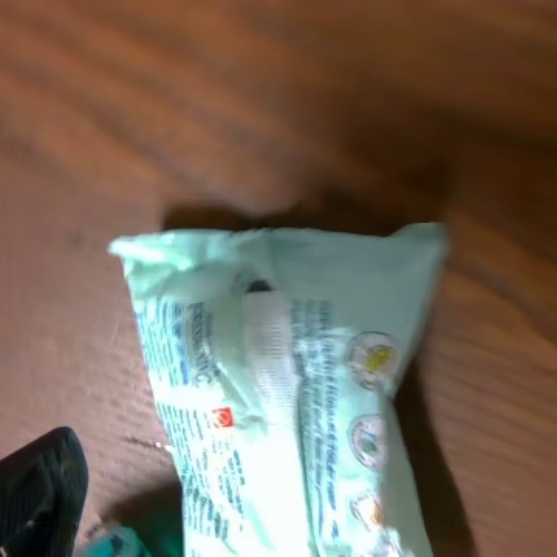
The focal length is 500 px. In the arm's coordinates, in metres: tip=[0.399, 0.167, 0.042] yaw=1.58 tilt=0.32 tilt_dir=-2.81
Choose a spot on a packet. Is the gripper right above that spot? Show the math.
Packet: at (280, 310)
Going straight down, the gripper lands at: (332, 410)
Offset right in the picture ≈ -0.013 m
Offset up in the picture ≈ 0.024 m
Picture right, in the arm's axes = (cos(yaw), sin(yaw)) = (cos(1.58), sin(1.58)) = (-0.009, 1.000)
Picture up, in the arm's axes = (-sin(yaw), cos(yaw)) = (-1.000, -0.009)
Move = offset right × picture right + offset up × picture up = -0.013 × (-0.009, 1.000) + 0.024 × (-1.000, -0.009) = (-0.024, -0.013) m
Target = tip + move = (0.399, 0.167) + (-0.024, -0.013) = (0.375, 0.154) m
Length of the move = √((-0.024)² + (-0.013)²) = 0.027 m
Lined up (within 0.02 m)? 0.027 ≥ 0.02, so no
